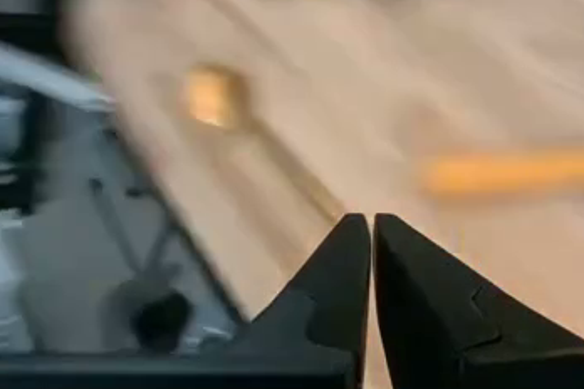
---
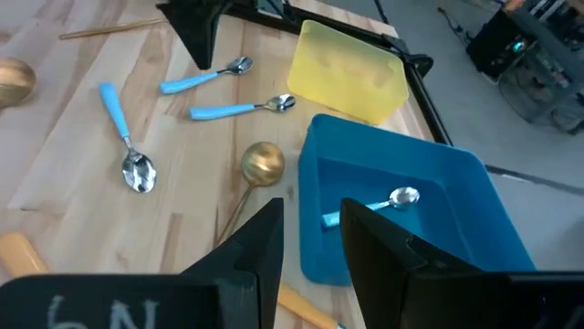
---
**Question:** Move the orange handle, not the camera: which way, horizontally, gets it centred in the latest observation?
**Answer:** right

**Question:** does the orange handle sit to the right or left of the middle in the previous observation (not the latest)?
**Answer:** right

